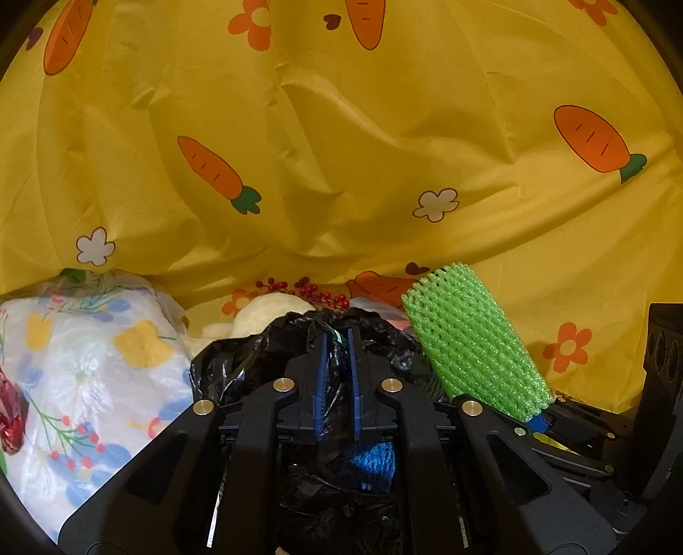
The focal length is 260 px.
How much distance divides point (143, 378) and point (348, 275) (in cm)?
35.0

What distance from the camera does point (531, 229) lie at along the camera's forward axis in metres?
0.273

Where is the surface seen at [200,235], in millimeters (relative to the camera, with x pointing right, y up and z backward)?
(-235, 63, -399)

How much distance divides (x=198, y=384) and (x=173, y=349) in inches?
3.34

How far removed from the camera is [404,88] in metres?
0.241

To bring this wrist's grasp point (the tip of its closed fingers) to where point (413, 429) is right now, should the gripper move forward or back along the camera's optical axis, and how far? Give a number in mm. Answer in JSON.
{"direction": "back", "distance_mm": 73}

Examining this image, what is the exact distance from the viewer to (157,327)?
26.2 cm

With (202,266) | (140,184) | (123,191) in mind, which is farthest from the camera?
(202,266)

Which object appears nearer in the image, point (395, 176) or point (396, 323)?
point (395, 176)

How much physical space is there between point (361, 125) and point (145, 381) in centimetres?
38.0

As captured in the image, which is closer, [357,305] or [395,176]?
[395,176]

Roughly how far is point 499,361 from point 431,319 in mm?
55

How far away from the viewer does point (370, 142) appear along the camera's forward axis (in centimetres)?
29.1

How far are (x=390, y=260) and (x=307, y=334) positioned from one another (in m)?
0.191

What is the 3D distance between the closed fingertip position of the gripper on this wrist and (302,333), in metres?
0.144

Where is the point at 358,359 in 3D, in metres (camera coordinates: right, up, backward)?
(0.008, -0.033, -0.095)

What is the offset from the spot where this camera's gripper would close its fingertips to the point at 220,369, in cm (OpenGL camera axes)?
(-10.6, -5.4, -7.7)

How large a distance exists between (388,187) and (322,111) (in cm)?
13.3

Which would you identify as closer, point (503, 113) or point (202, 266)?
point (503, 113)

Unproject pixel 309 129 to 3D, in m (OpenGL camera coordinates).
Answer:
(-0.038, 0.192, -0.311)

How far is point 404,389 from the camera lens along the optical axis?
0.074m

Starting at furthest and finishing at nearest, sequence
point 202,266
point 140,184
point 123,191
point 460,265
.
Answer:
point 202,266 > point 140,184 > point 123,191 > point 460,265

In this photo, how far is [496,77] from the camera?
0.206m

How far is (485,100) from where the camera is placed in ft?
0.746

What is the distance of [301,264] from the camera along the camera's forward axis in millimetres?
465

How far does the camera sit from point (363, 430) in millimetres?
63

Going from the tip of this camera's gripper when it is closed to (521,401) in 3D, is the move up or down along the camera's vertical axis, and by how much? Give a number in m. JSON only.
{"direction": "down", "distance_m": 0.038}
